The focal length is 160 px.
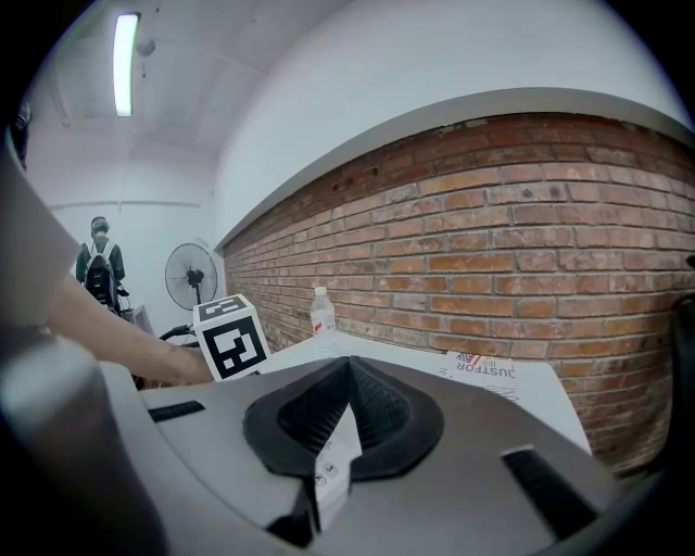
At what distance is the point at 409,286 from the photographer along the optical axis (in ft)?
1.64

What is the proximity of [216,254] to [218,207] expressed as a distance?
754mm

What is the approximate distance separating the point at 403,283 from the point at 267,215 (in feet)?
3.45

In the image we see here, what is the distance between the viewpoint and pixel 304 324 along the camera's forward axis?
868 mm

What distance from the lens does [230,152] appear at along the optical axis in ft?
4.61

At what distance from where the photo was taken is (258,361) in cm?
14.9

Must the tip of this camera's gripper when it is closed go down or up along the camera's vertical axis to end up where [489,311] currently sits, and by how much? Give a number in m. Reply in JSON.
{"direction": "down", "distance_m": 0.040}

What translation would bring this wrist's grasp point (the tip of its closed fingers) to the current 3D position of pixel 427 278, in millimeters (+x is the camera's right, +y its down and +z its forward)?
(243, -48, 359)

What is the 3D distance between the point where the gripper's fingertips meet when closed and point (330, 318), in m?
0.36

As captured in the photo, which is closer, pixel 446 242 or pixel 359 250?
pixel 446 242

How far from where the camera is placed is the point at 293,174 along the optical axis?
60.6 centimetres

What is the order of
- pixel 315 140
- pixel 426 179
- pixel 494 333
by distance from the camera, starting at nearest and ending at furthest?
1. pixel 494 333
2. pixel 426 179
3. pixel 315 140

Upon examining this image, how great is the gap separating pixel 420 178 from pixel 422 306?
1.317 ft

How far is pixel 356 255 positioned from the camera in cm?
61.9

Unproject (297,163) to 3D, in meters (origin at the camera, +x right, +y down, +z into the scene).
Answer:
(-0.217, -0.476, 0.591)

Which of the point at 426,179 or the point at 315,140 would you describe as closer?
the point at 426,179

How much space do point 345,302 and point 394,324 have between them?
221 millimetres

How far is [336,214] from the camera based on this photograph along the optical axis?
2.194 feet

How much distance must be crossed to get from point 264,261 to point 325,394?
1236 millimetres

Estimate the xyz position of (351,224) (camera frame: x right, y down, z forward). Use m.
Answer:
(0.009, -0.206, 0.623)

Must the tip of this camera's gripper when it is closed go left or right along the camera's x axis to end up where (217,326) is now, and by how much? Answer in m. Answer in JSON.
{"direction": "left", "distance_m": 0.117}

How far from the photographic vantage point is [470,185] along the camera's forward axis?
35.9 centimetres

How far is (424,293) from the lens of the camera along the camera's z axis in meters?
0.47

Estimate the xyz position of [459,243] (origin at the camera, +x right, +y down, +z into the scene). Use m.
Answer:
(0.307, -0.092, 0.400)

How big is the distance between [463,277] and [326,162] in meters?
0.61

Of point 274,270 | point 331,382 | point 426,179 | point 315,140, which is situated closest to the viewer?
point 331,382

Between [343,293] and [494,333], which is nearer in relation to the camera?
[494,333]
